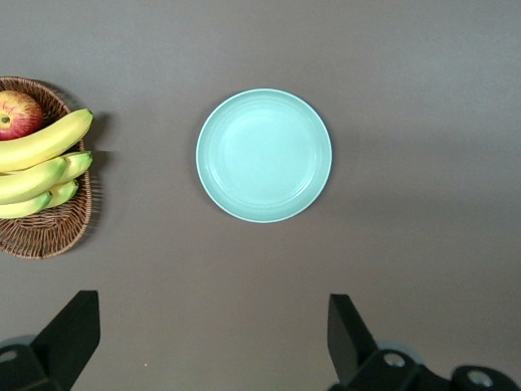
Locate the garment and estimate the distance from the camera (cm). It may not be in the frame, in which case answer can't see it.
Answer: can't see it
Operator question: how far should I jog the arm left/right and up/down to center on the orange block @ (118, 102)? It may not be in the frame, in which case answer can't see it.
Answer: can't see it
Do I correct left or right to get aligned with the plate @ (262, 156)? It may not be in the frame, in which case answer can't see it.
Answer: right
